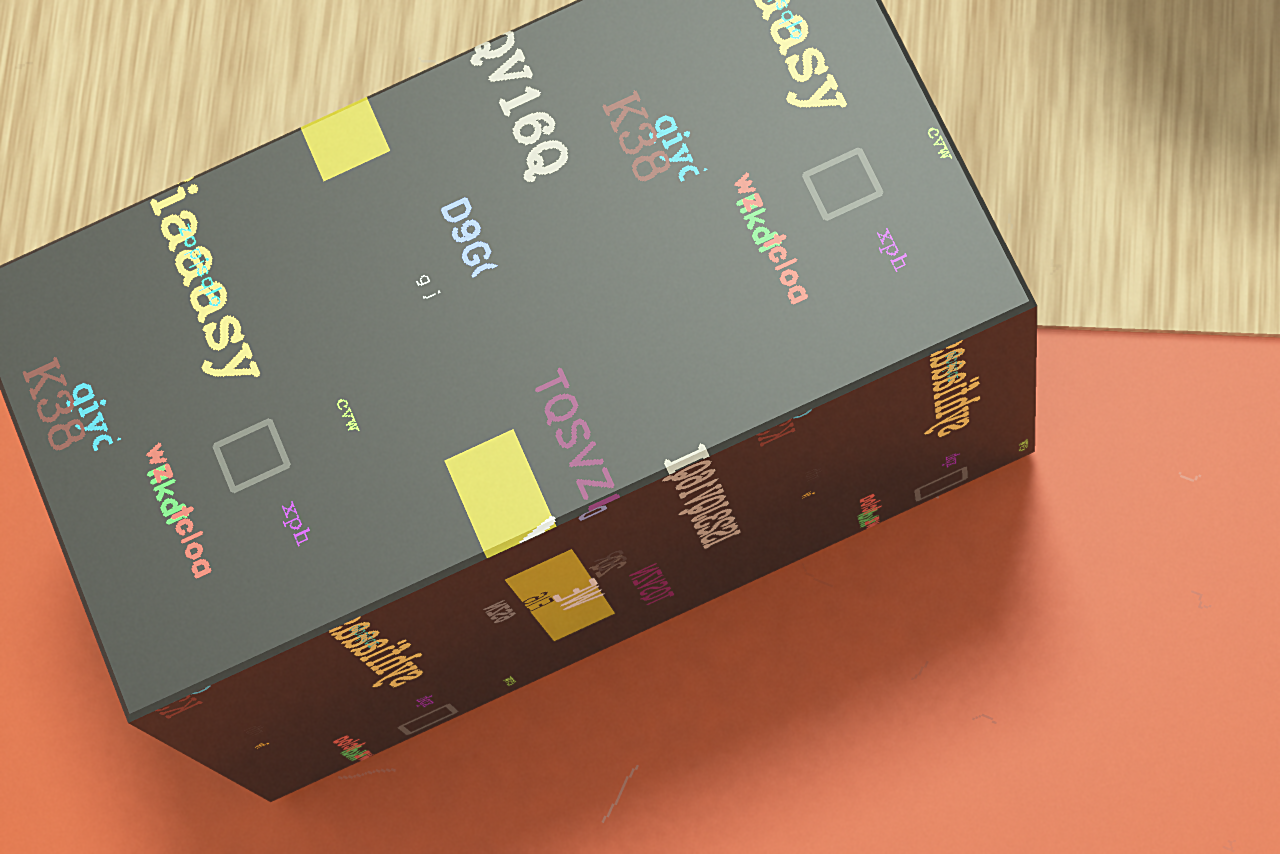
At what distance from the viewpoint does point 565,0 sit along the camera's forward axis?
47.1 cm

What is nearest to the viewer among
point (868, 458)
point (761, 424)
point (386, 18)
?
point (761, 424)

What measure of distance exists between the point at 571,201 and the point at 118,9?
133 mm

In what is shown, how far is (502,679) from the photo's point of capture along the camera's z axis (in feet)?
1.42

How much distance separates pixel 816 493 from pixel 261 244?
0.09 meters

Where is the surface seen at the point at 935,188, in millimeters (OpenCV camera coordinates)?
(39, -31, 375)

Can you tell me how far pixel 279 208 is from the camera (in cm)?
38.6

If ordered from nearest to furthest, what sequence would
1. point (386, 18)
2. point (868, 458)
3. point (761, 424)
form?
point (761, 424), point (868, 458), point (386, 18)

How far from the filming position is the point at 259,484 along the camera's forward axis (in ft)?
1.23

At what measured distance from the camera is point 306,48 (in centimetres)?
47.5

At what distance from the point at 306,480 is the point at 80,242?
0.155 ft

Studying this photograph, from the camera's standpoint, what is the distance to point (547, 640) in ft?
1.38

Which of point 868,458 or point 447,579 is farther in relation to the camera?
point 868,458

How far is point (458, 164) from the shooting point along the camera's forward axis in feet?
1.26

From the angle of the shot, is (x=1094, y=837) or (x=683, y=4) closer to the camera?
(x=683, y=4)

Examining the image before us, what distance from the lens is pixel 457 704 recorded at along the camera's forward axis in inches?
17.08

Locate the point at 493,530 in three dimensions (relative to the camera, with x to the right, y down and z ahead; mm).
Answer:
(-19, 13, 370)

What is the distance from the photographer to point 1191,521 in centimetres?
43.7

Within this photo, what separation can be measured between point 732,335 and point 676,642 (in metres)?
0.08

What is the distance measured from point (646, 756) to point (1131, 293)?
0.341ft

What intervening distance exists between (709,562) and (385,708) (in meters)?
0.05

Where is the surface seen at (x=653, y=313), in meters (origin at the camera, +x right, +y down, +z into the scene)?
(0.002, -0.015, 0.375)
